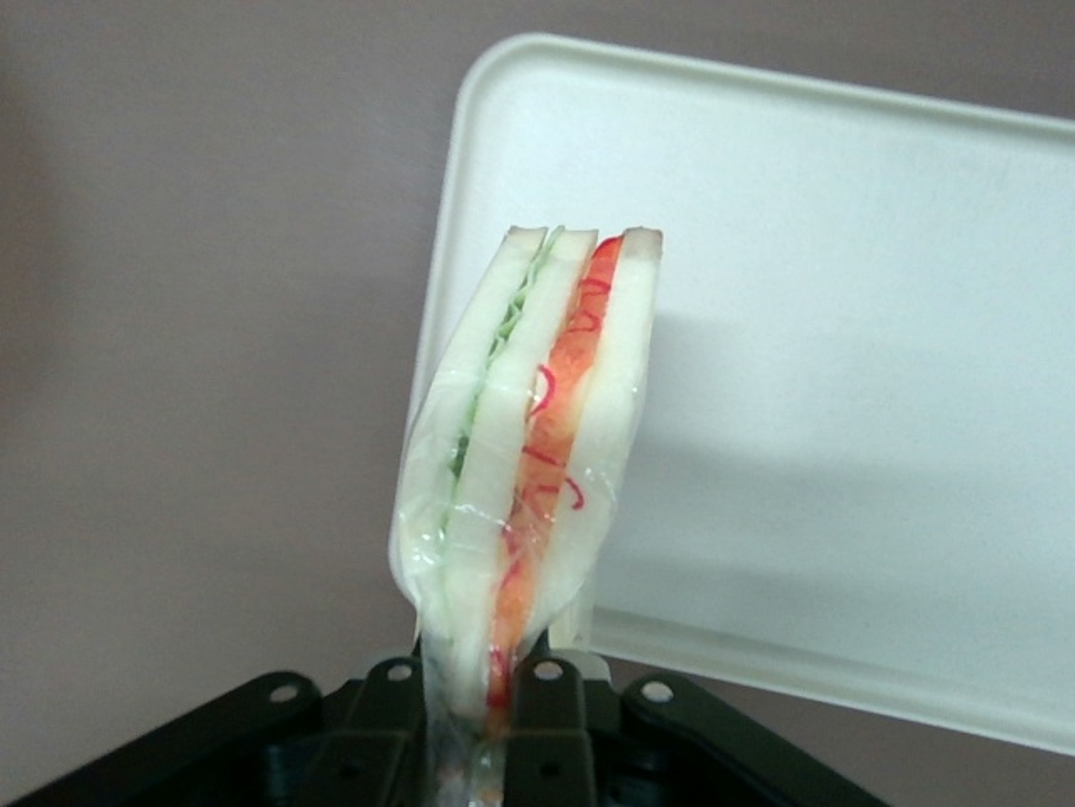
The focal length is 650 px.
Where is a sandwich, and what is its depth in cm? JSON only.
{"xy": [524, 463], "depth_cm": 13.7}
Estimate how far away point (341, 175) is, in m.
0.301
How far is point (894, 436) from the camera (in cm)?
29.5
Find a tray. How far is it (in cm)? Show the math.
Position in the image: (874, 421)
Endpoints: (723, 679), (822, 82)
Apparent size = sqrt((822 - 723)^2 + (679 - 82)^2) = 605 px
True size: about 27.4 cm
Distance = focal length * true size / apparent size = 650 * 27.4 / 605 = 29.4 cm
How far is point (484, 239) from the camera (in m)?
0.297
